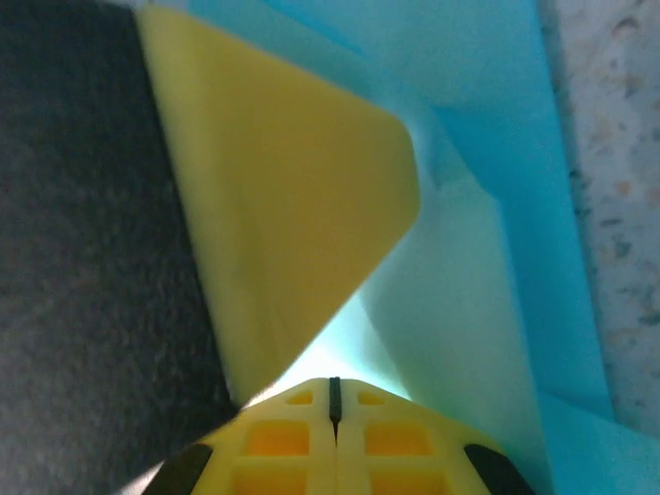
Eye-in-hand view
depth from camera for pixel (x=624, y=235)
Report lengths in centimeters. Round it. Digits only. 6
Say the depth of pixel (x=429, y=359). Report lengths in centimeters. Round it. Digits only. 9
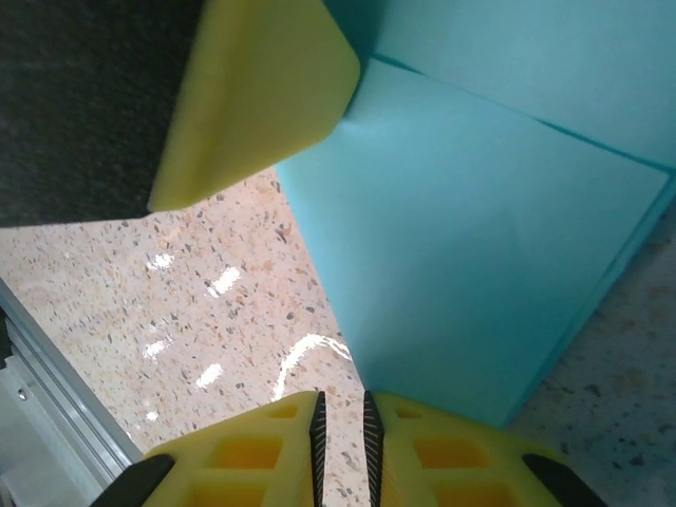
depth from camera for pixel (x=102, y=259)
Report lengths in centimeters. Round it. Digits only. 17
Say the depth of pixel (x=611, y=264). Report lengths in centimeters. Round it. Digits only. 6
